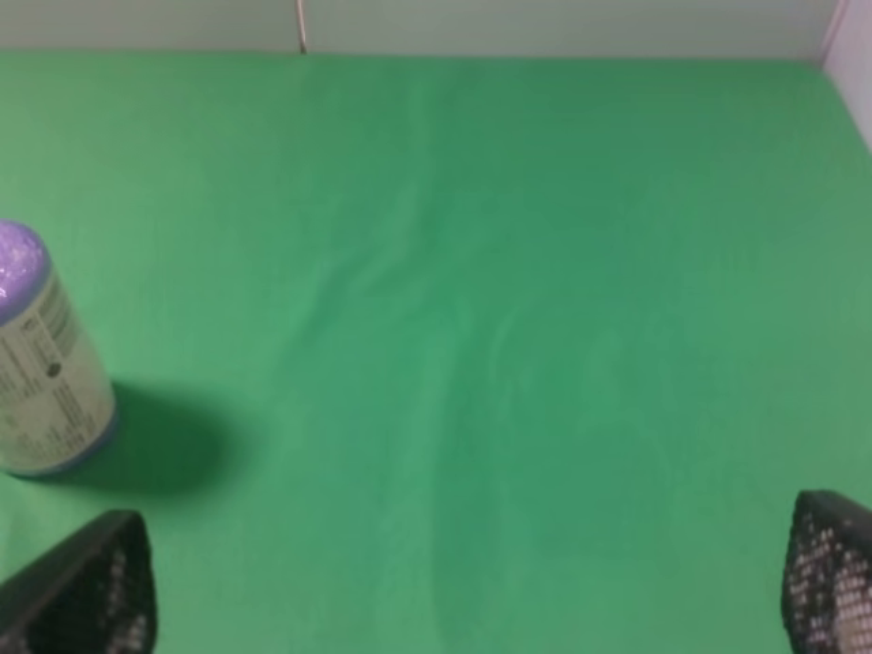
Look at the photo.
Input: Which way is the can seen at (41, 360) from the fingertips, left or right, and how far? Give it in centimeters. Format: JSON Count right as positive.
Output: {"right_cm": -16.7}
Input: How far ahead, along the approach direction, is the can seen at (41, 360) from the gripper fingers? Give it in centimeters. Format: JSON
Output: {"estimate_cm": 21.6}
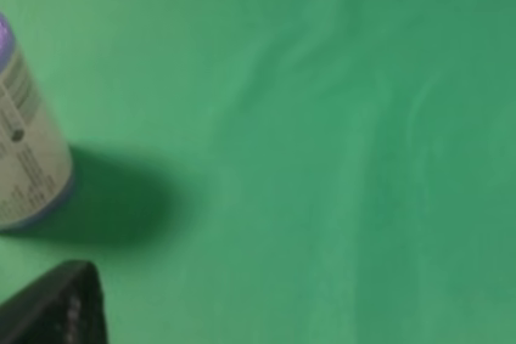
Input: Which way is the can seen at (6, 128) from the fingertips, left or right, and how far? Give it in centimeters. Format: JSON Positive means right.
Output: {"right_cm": -16.6}
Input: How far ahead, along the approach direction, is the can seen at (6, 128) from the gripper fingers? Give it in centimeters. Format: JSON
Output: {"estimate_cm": 21.6}
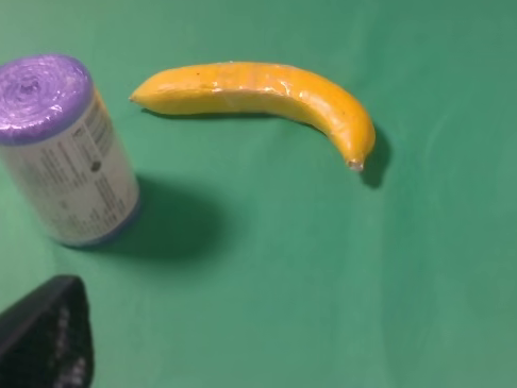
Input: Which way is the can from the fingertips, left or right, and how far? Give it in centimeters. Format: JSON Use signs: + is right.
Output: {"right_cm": -13.6}
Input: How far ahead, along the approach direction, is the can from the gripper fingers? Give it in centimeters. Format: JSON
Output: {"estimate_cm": 21.3}
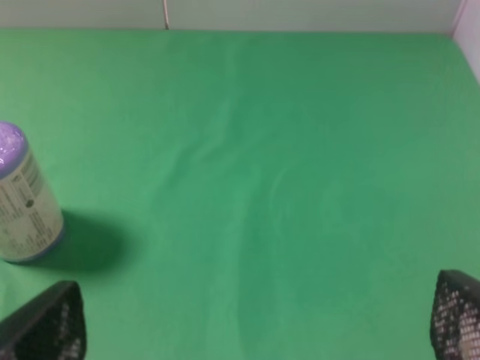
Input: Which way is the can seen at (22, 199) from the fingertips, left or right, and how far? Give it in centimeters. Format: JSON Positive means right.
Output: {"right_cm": -16.7}
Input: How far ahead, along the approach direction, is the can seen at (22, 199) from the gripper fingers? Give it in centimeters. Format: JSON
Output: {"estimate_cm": 21.6}
